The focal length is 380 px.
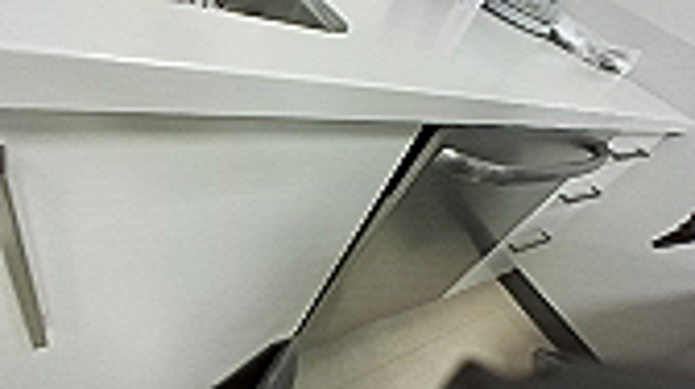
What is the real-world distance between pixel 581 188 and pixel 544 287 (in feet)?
1.79

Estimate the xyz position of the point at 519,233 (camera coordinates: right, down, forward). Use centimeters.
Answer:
(52.4, 11.9, 114.4)

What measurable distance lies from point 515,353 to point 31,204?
4.925 ft

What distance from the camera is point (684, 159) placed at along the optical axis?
43.11 inches

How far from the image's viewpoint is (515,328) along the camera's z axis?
1.48 meters

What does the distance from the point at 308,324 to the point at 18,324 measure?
0.53 meters

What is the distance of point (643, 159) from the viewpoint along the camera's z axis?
45.72 inches

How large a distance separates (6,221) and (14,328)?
0.591ft

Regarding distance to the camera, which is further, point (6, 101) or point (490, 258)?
point (490, 258)

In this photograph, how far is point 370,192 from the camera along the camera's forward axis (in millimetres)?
539

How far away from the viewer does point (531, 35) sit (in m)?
1.00

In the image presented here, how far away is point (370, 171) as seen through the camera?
500mm

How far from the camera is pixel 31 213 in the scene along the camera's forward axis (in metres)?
0.31

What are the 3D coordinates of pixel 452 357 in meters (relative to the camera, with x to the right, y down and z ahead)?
(0.357, 0.552, 1.265)

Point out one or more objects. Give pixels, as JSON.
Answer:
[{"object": "desk", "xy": [312, 88]}, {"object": "white cabinet door", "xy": [175, 237]}, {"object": "dishwasher", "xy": [415, 258]}]

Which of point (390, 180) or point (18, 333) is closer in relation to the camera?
point (18, 333)

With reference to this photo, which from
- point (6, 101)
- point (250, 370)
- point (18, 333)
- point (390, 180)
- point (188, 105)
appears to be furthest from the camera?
point (390, 180)

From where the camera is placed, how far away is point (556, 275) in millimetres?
1421
